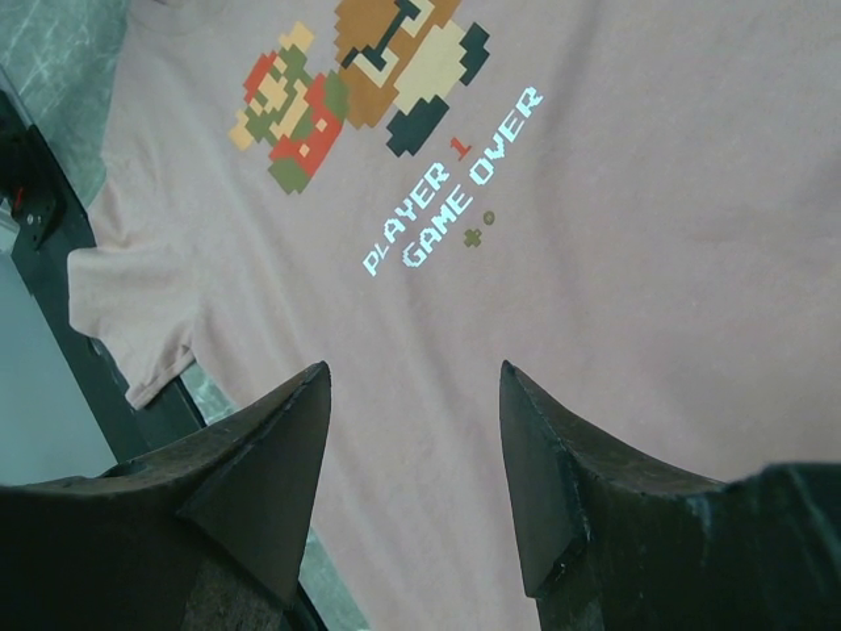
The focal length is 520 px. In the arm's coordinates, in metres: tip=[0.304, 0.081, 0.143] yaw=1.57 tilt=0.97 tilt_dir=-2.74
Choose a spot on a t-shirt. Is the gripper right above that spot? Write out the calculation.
T-shirt: at (413, 193)
Going straight down, the gripper lands at: (552, 346)
Offset right in the picture ~ -0.083 m
Offset up in the picture ~ 0.086 m
Picture right, in the arm's axes = (cos(yaw), sin(yaw)) = (cos(1.57), sin(1.57)) = (0.001, 1.000)
Picture up, in the arm's axes = (-sin(yaw), cos(yaw)) = (-1.000, 0.001)
Move = offset right * picture right + offset up * picture up = -0.083 * (0.001, 1.000) + 0.086 * (-1.000, 0.001) = (-0.086, -0.083) m
Target = tip + move = (0.304, 0.081) + (-0.086, -0.083) = (0.218, -0.002) m
Distance to move = sqrt((-0.086)**2 + (-0.083)**2) = 0.120 m
Lined up (within 0.02 m)? 0.120 >= 0.02, so no
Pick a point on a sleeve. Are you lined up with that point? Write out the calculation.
Sleeve: at (133, 288)
Going straight down, the gripper lands at: (552, 346)
Offset right in the picture ~ -0.372 m
Offset up in the picture ~ 0.036 m
Picture right, in the arm's axes = (cos(yaw), sin(yaw)) = (cos(1.57), sin(1.57)) = (0.001, 1.000)
Picture up, in the arm's axes = (-sin(yaw), cos(yaw)) = (-1.000, 0.001)
Move = offset right * picture right + offset up * picture up = -0.372 * (0.001, 1.000) + 0.036 * (-1.000, 0.001) = (-0.036, -0.372) m
Target = tip + move = (0.304, 0.081) + (-0.036, -0.372) = (0.268, -0.291) m
Distance to move = sqrt((-0.036)**2 + (-0.372)**2) = 0.374 m
Lined up (within 0.02 m)? 0.374 >= 0.02, so no
